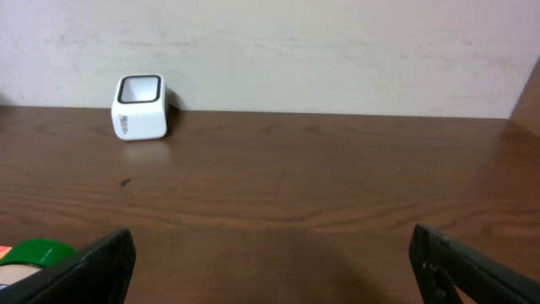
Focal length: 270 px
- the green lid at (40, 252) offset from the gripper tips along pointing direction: 3.4 in
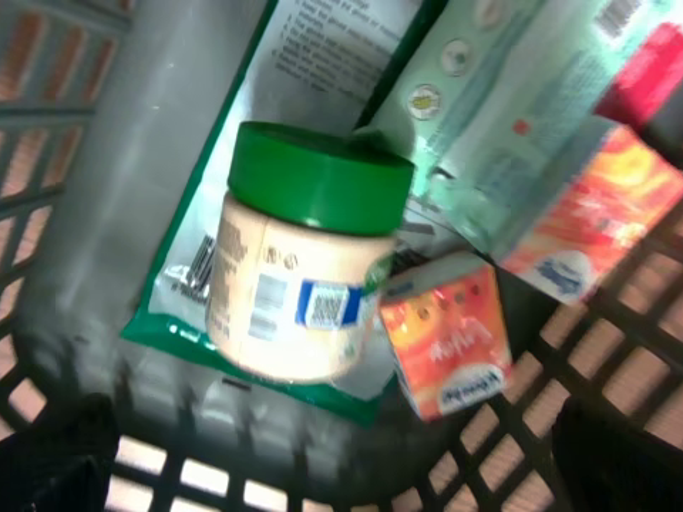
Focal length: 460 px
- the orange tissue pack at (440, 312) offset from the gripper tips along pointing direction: 4.0 in
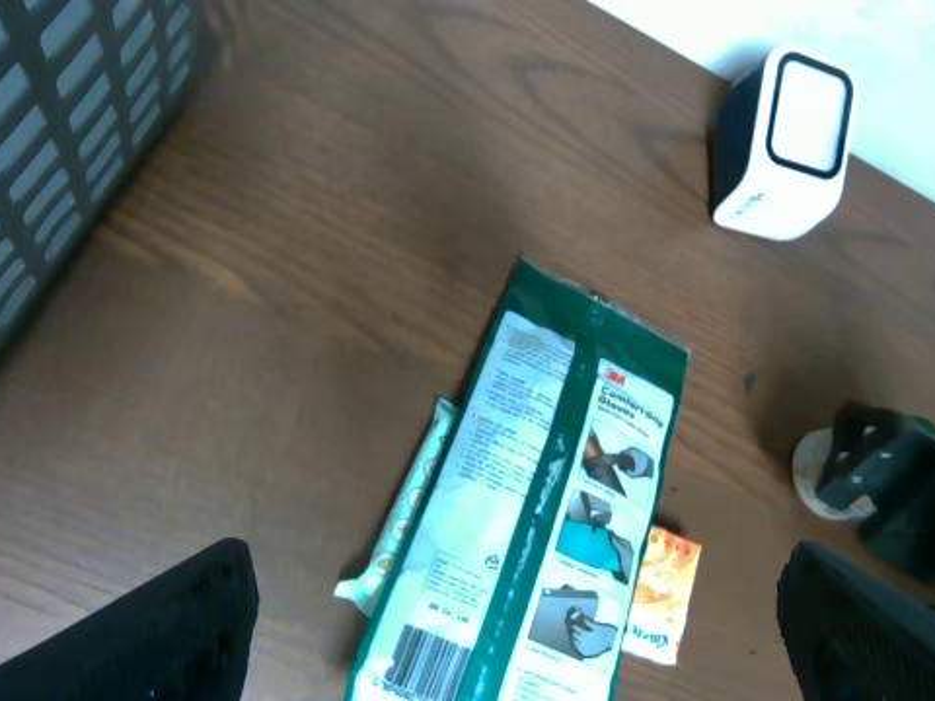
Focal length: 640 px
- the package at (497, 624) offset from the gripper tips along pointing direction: 6.3 in
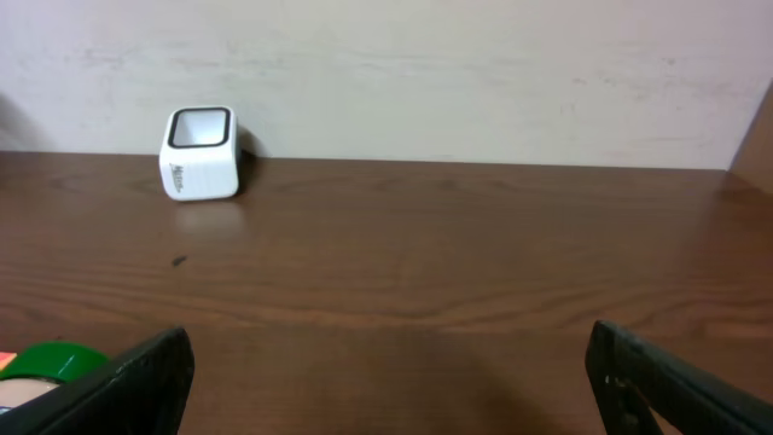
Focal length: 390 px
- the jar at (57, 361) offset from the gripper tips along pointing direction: 3.3 in
